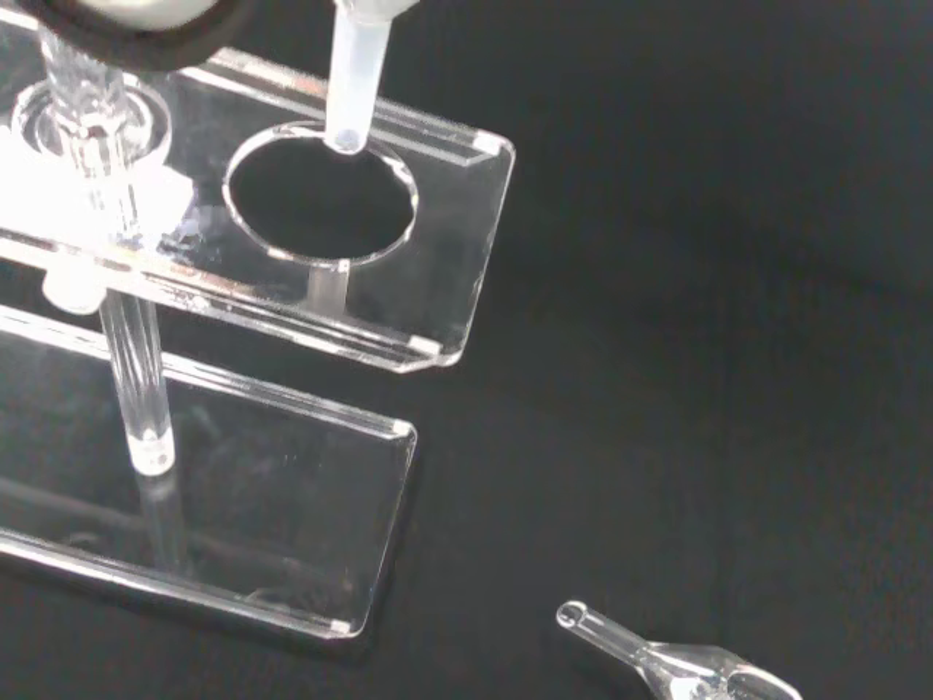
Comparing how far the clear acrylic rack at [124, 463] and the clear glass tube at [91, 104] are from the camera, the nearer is the clear glass tube.
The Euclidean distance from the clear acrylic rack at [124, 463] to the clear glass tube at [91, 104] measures 189 millimeters.
